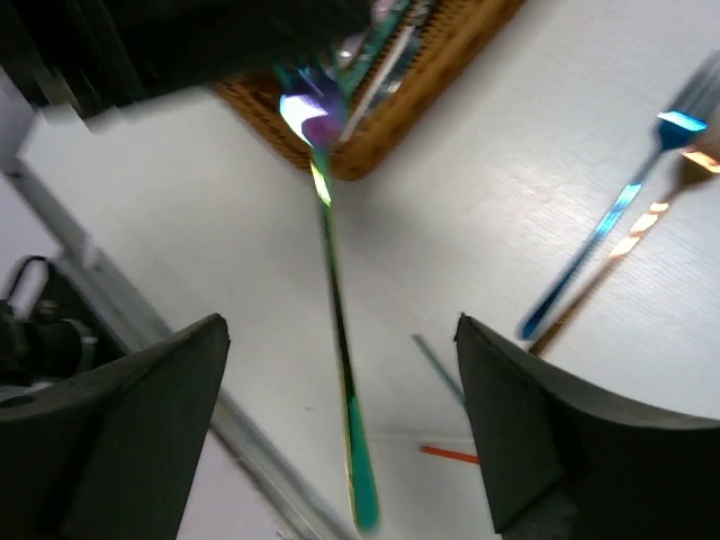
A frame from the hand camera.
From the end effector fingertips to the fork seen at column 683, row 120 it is 11.0 inches.
